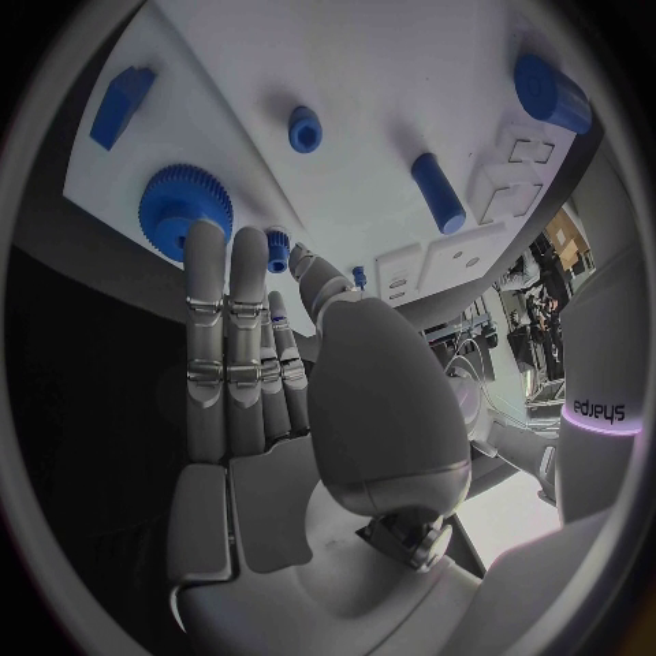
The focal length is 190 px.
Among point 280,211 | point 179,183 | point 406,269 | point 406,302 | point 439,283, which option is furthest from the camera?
point 406,302

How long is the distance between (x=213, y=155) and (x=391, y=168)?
0.316ft

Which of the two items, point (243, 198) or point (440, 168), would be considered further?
point (243, 198)

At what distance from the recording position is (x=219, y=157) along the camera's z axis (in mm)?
70

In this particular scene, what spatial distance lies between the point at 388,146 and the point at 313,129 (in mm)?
46

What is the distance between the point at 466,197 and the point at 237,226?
0.624 feet

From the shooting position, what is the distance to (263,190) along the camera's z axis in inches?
3.78

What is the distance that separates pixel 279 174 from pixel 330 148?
0.027 metres

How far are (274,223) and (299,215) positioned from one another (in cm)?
2.6

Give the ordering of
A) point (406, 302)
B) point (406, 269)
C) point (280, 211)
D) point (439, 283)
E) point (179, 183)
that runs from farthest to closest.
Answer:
point (406, 302)
point (439, 283)
point (406, 269)
point (280, 211)
point (179, 183)

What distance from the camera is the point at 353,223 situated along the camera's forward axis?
0.413ft

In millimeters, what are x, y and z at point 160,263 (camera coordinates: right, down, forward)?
(-143, -46, 120)

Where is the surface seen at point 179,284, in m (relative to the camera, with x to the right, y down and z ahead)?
(-0.146, -0.035, 0.152)

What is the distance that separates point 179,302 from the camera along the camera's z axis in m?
0.174

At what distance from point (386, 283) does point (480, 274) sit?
0.218 m

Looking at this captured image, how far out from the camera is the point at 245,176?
8.5cm

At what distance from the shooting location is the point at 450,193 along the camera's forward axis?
7.1 centimetres

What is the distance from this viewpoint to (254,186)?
9.2 cm

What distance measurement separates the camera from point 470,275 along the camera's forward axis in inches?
10.00

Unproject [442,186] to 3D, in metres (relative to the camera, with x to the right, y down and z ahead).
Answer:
(0.062, -0.059, 0.073)

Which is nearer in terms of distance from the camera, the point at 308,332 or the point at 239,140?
the point at 239,140

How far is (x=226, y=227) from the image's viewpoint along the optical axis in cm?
9.8

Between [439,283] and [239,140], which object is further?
[439,283]
